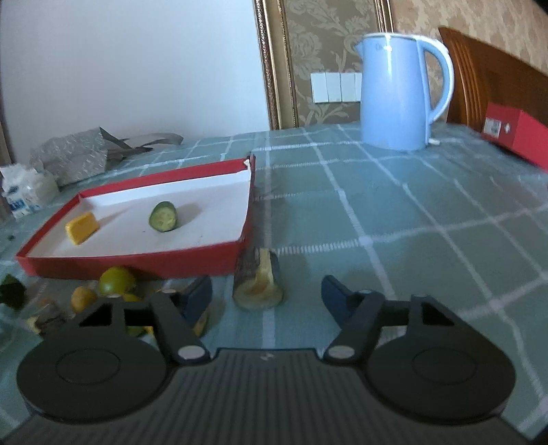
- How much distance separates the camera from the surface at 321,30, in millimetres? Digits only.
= 563
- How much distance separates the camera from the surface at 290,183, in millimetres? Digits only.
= 348
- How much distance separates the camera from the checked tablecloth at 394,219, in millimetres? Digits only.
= 244
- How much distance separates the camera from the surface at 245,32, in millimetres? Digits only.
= 633
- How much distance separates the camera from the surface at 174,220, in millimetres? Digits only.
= 267
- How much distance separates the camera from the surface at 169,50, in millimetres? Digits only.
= 646
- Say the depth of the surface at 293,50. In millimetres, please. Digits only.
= 595
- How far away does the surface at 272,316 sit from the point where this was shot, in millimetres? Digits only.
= 167
